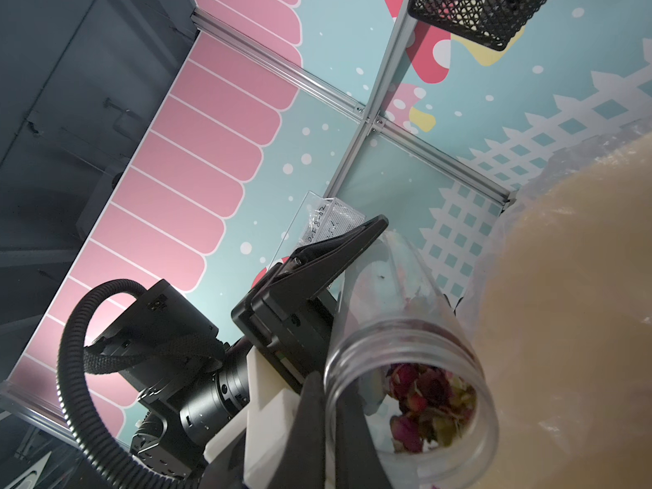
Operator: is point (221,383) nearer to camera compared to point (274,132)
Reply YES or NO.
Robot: YES.
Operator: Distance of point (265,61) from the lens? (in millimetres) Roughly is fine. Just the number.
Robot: 737
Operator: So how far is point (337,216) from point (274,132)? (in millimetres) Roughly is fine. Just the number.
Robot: 316
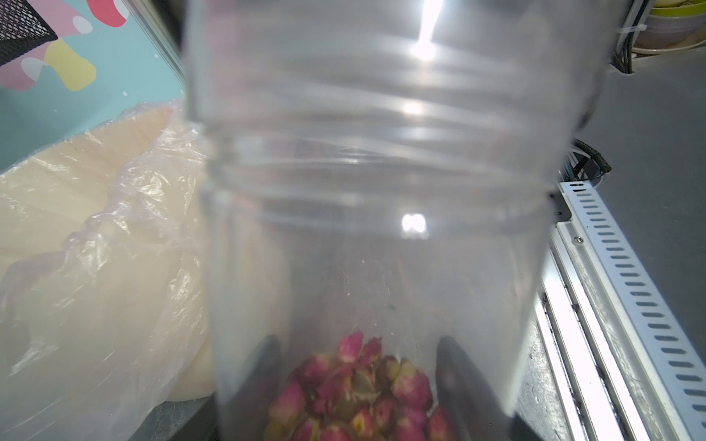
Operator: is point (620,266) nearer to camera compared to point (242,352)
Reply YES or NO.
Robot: NO.
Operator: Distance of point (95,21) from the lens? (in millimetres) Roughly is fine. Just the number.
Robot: 514
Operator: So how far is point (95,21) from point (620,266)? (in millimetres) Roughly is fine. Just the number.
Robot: 988
